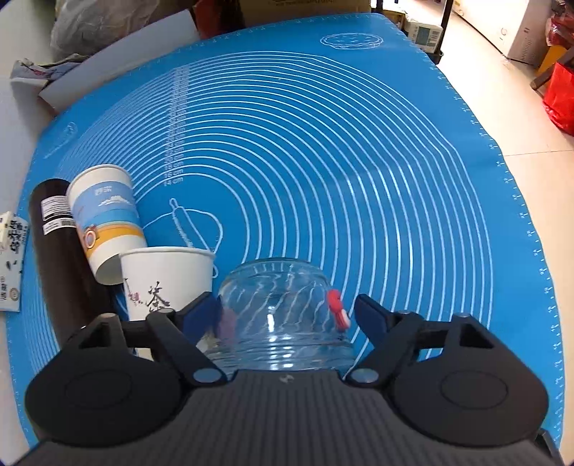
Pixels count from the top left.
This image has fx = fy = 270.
(1) Along the camera's depth axis, how much farther is the spot at pixel column 291, row 249 than the spot at pixel column 228, row 352? Use inches. Number only.
Solution: 4
(2) The spot at pixel column 476, row 404 or the spot at pixel column 311, row 103: which one is nearer the camera?
Solution: spot at pixel column 476, row 404
(3) Which has the lower depth value, the spot at pixel column 195, row 147 or the spot at pixel column 371, row 443?
Solution: spot at pixel column 371, row 443
(4) So how far away from us is the spot at pixel column 304, row 141 in this picture? Use inches. Number only.
Solution: 9
(5) Could you tell me how far apart the spot at pixel column 371, row 443 and the spot at pixel column 476, row 404 really are? Use inches. Number only.
Solution: 1
(6) what is distance between the spot at pixel column 195, row 147 and the spot at pixel column 311, row 103
Use inches. Number only.
Solution: 5
